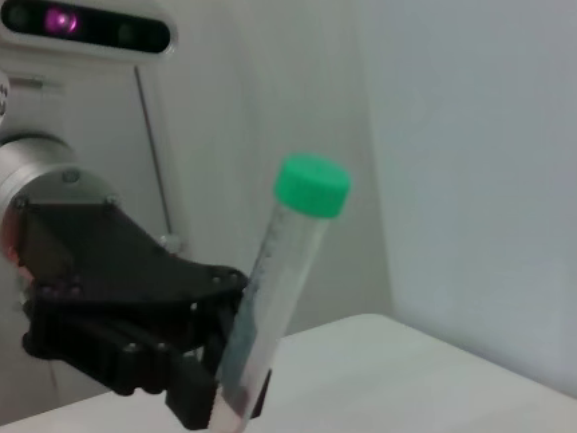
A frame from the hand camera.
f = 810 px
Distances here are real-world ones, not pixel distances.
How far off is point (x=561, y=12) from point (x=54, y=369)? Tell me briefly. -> The 3D distance between point (x=54, y=369) and point (x=561, y=12) comes to 1.771 metres.
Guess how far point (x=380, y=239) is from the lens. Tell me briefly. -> The z-distance from the camera to point (x=380, y=239) is 1.170 metres.
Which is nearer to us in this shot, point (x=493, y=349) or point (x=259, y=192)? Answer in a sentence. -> Looking at point (x=493, y=349) and point (x=259, y=192), the camera sits closer to point (x=493, y=349).
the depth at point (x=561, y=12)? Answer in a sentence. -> Seen from the camera, point (x=561, y=12) lies at a depth of 0.584 metres.
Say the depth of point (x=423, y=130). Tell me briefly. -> Along the camera's viewing axis, point (x=423, y=130) is 0.773 metres out.
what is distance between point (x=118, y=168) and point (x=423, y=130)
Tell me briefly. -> distance from point (x=118, y=168) to point (x=423, y=130) is roughly 1.377 metres
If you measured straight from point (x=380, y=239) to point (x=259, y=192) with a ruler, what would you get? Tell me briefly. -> From point (x=380, y=239) to point (x=259, y=192) it is 0.424 metres.
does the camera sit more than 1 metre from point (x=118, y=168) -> Yes.
